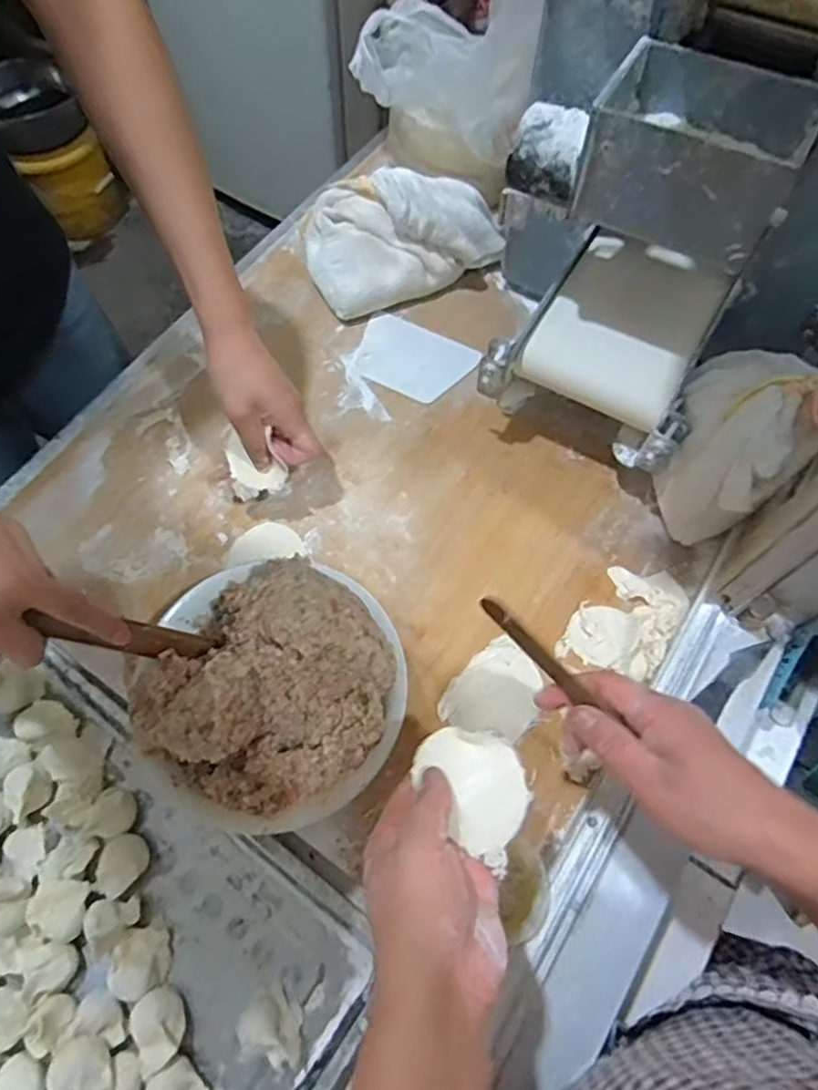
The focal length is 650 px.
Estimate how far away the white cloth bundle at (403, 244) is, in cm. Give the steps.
Opposite edges: (306, 268), (485, 202)
Real span ≈ 20.4 cm
Span in the image = √((485 - 306)² + (268 - 202)²) = 191 px
Distance from the camera = focal length × real span / span in the image = 650 × 20.4 / 191 = 69.4 cm
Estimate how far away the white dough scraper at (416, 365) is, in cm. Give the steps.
Opposite edges: (365, 328), (470, 373)
Real span ≈ 11.8 cm
Span in the image = √((470 - 365)² + (373 - 328)²) = 114 px
Distance from the camera = focal length × real span / span in the image = 650 × 11.8 / 114 = 67.3 cm
